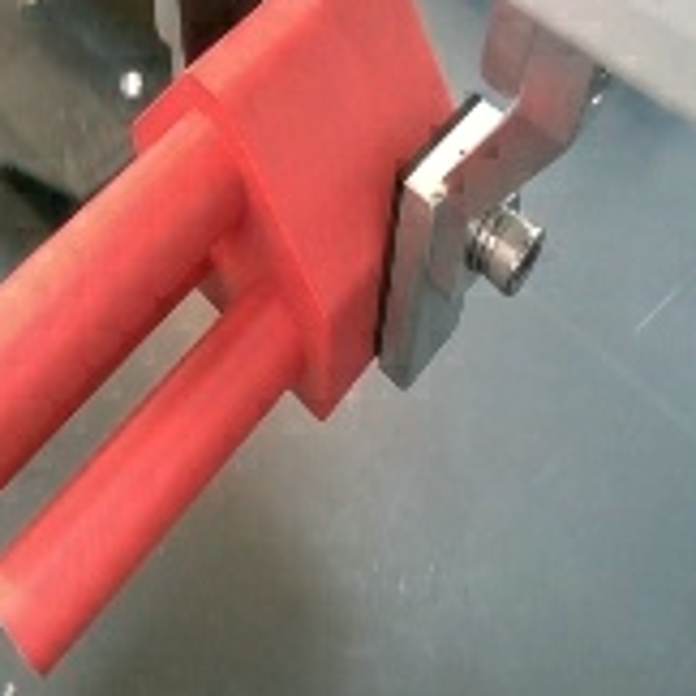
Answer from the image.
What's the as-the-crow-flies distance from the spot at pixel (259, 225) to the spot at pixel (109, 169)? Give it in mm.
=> 167
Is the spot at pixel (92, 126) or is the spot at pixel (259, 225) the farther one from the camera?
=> spot at pixel (92, 126)
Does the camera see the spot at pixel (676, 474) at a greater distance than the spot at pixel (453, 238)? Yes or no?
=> yes
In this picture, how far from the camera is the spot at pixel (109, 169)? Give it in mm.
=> 260
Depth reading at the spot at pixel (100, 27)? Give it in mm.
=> 301
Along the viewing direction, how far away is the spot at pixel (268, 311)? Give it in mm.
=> 126
